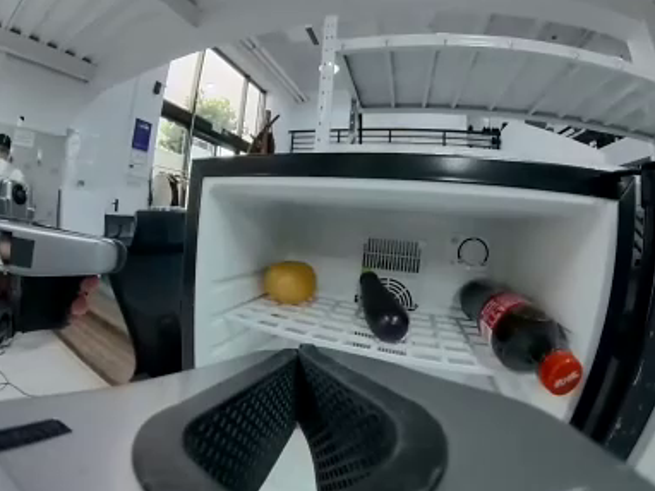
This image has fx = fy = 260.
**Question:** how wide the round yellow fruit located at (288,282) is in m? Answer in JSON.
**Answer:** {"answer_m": 0.073}

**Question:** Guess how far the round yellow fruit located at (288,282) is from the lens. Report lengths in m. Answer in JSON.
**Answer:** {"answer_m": 0.329}

